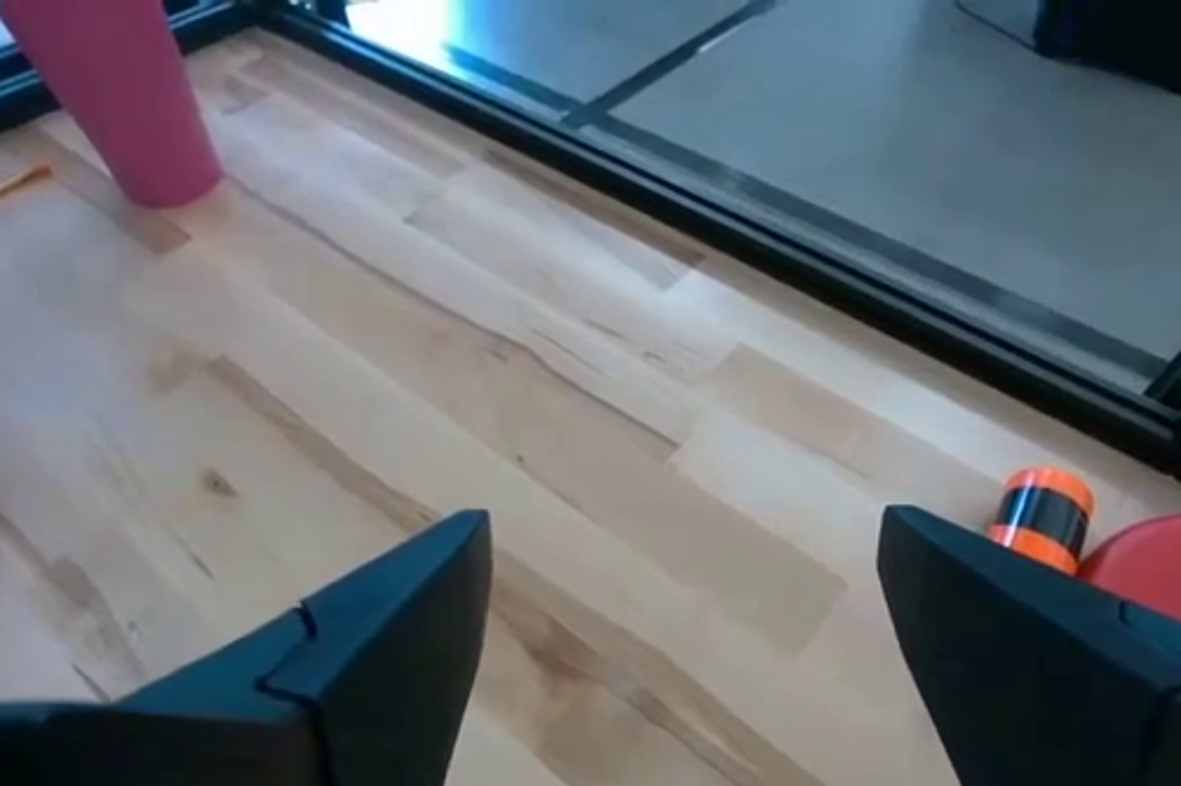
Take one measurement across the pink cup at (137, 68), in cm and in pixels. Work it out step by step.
Actual span: about 7.0 cm
Opposite edges: (72, 115), (175, 42)
Span in pixels = sqrt((175 - 72)^2 + (115 - 42)^2) = 126 px
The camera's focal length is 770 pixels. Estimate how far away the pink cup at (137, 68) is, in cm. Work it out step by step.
Distance = focal length * actual span / span in pixels = 770 * 7.0 / 126 = 42.8 cm
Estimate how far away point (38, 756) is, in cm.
3.4
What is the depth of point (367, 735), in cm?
6.7
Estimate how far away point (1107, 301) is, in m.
1.64
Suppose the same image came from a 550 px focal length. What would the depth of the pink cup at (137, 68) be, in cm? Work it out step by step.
Distance = focal length * actual span / span in pixels = 550 * 7.0 / 126 = 30.6 cm
